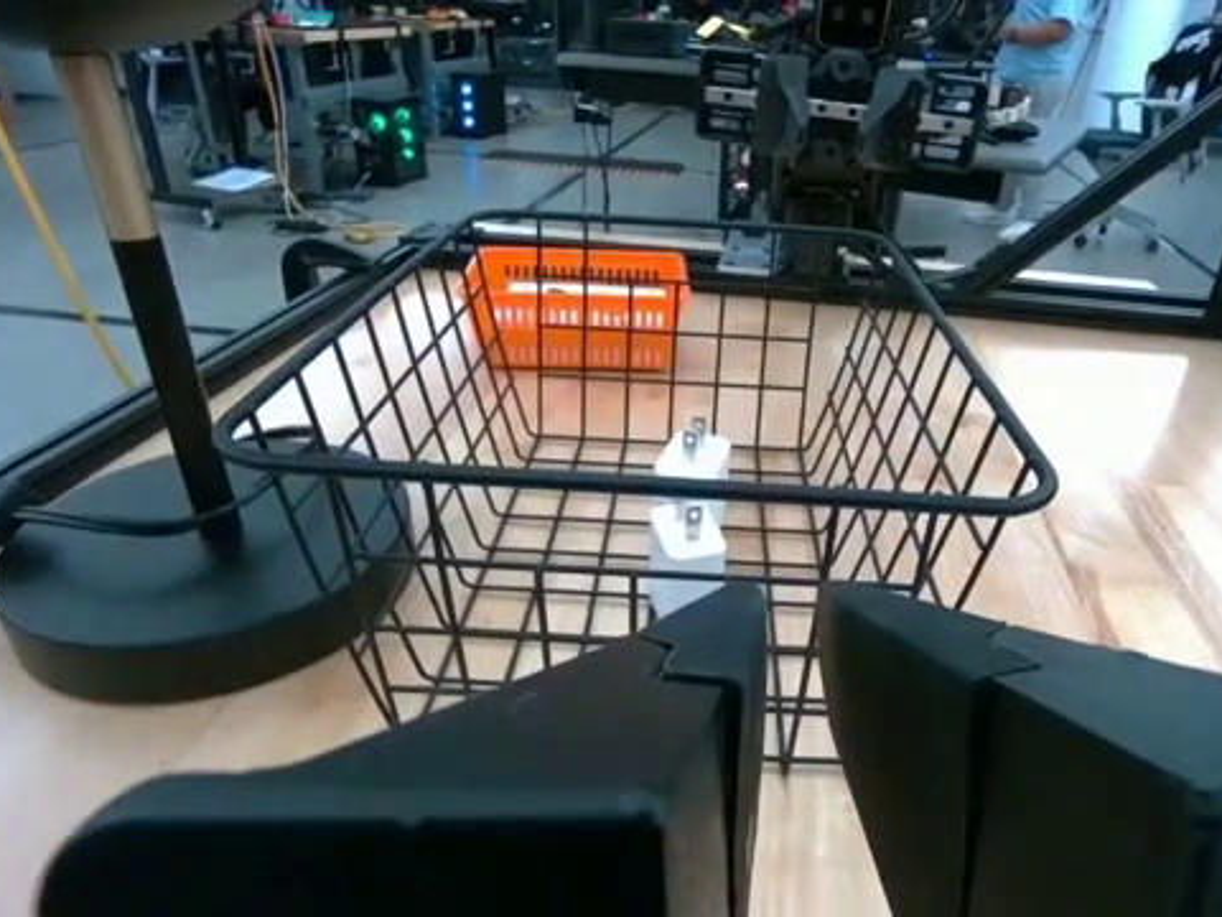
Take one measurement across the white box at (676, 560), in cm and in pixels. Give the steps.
Physical size ≈ 3.0 cm
Edge pixels: (650, 560), (724, 560)
Size in the image = 724 - 650 = 74 px
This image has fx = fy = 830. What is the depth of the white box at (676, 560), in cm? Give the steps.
Depth = focal length · physical size / size in the image = 830 · 3.0 / 74 = 33.6 cm
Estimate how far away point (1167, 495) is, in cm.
46.5
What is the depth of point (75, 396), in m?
2.420
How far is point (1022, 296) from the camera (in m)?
0.722
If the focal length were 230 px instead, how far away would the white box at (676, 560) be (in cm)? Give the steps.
Depth = focal length · physical size / size in the image = 230 · 3.0 / 74 = 9.3 cm
